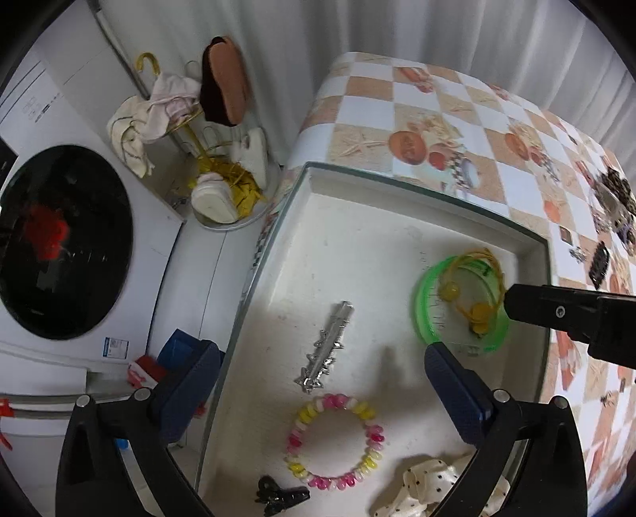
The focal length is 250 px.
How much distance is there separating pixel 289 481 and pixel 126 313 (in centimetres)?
77.5

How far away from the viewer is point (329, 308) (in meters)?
0.168

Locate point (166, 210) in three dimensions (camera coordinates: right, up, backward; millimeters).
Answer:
(-567, 226, -756)

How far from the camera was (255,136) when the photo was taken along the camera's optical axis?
0.698m

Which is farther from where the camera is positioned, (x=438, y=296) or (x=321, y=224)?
(x=321, y=224)

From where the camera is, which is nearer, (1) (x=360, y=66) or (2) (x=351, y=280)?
(2) (x=351, y=280)

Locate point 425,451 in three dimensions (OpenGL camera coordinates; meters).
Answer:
(0.074, -0.128, -0.128)

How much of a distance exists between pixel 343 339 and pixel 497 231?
15.1cm

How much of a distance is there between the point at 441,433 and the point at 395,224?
6.48 inches

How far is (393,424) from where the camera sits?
13.8 centimetres

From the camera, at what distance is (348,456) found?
5.16 inches

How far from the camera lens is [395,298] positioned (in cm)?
16.7

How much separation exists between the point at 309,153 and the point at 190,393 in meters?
0.224

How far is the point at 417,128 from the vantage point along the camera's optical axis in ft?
0.751

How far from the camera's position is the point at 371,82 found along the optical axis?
269 mm

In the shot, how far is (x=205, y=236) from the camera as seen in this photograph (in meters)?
0.870

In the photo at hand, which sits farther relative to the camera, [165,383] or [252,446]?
[252,446]
